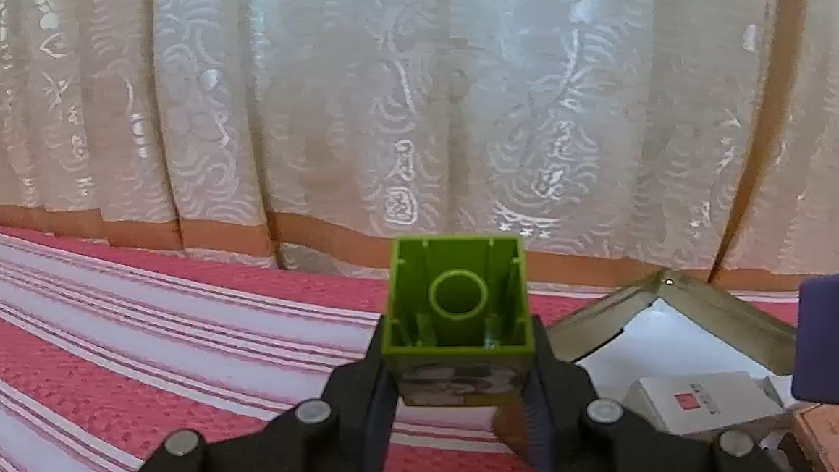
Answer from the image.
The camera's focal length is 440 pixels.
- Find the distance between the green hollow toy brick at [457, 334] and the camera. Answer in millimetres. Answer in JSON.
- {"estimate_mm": 96}
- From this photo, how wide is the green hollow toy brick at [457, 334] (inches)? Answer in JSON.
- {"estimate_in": 1.2}
